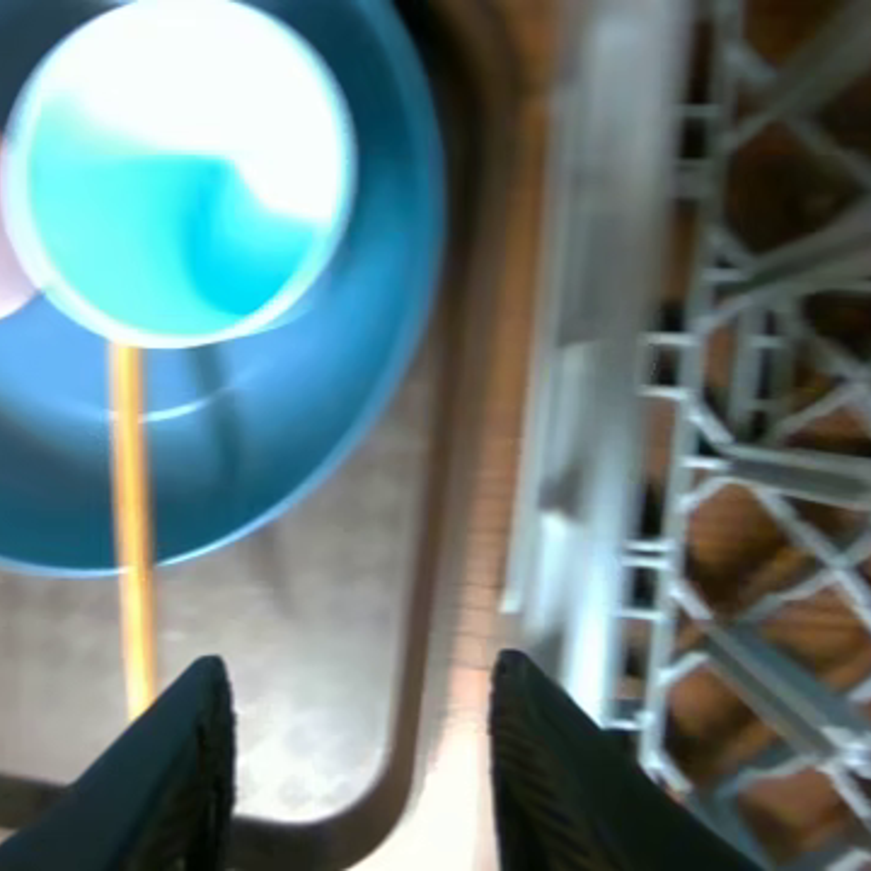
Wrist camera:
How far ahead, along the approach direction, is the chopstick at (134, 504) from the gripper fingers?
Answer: For the fingertips to be even with the chopstick at (134, 504), the arm must advance 12.3 cm.
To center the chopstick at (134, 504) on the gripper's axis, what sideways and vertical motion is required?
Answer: Aligning the claw with the chopstick at (134, 504) in the gripper's own frame takes 6.1 cm to the left and 4.1 cm down.
